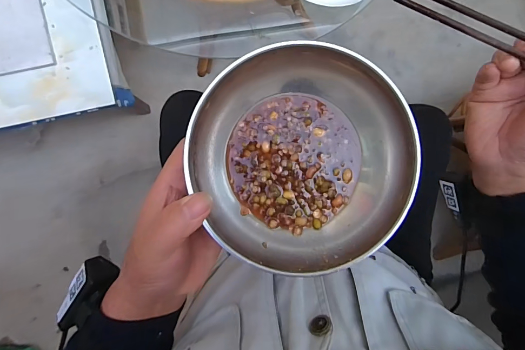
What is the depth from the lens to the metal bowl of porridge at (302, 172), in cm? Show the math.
Edge pixels: (183, 156), (422, 156)
Real size across the view ≈ 19.5 cm
Size in the image = 422 − 183 = 239 px
Focal length ≈ 330 px
Depth = focal length × real size ÷ size in the image = 330 × 19.5 ÷ 239 = 26.9 cm
